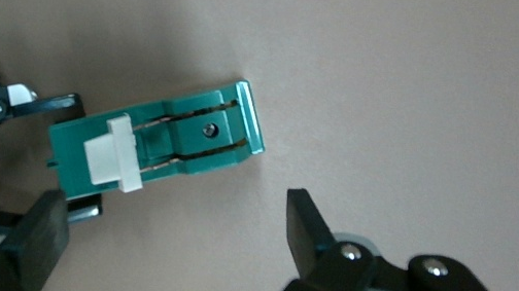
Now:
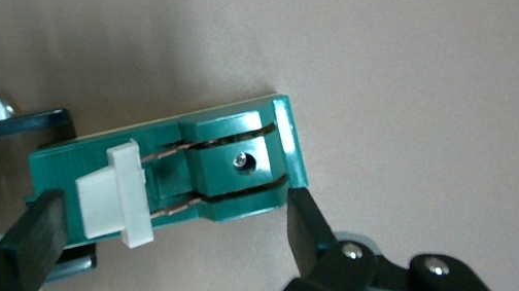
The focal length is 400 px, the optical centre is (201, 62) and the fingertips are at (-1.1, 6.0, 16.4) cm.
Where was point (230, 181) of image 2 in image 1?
[200, 144]
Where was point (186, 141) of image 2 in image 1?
[168, 115]
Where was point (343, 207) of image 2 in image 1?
[299, 170]
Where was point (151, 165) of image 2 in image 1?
[141, 132]
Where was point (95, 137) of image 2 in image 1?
[99, 114]
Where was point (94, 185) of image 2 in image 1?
[97, 145]
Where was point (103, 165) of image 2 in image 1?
[104, 132]
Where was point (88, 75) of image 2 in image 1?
[94, 66]
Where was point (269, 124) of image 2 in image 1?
[230, 101]
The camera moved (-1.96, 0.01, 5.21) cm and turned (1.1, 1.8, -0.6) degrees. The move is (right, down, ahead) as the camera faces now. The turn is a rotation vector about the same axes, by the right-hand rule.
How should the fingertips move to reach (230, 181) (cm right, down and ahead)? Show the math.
In image 1: (200, 144)
Lens distortion: small
With the camera's turn undone = (200, 144) rotated by (-1.1, -1.8, 0.6) degrees = (186, 152)
Disparity in x = 186 - 230 = -44 px
Pixels from centre = 186 - 201 = -15 px
Depth = (focal length · move right - pixels from centre · move ahead) / disparity = (400 · (-1.96) - (-15) · 5.21) / (-44) = (-784 - (-78.15)) / (-44) = -705.85 / (-44) = 16.0 cm
Right of the camera = (x - centre x) · depth / focal length = (230 - 201) · 16.0 / 400 = 1.2 cm
Down from the camera = (y - centre y) · depth / focal length = (181 - 62) · 16.0 / 400 = 4.8 cm
Offset = (right, down, depth) - fingertips = (1.2, 4.8, 16.0) - (-1.1, 6.0, 16.4) = (2.3, -1.2, -0.4) cm
Would the fingertips close on that exact spot? maybe
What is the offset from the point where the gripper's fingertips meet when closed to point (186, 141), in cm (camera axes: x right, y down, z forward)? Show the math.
In image 1: (168, 115)
Lens distortion: small
With the camera's turn undone = (168, 115) rotated by (-1.1, -1.8, 0.6) degrees = (155, 123)
Disparity in x = 155 - 186 = -31 px
Pixels from centre = 155 - 201 = -46 px
Depth = (focal length · move right - pixels from centre · move ahead) / disparity = (400 · (-1.96) - (-46) · 5.21) / (-31) = (-784 - (-239.66)) / (-31) = -544.34 / (-31) = 17.6 cm
Right of the camera = (x - centre x) · depth / focal length = (186 - 201) · 17.6 / 400 = -0.7 cm
Down from the camera = (y - centre y) · depth / focal length = (141 - 62) · 17.6 / 400 = 3.5 cm
Offset = (right, down, depth) - fingertips = (-0.7, 3.5, 17.6) - (-1.1, 6.0, 16.4) = (0.4, -2.5, 1.2) cm
Would the fingertips close on that exact spot? no
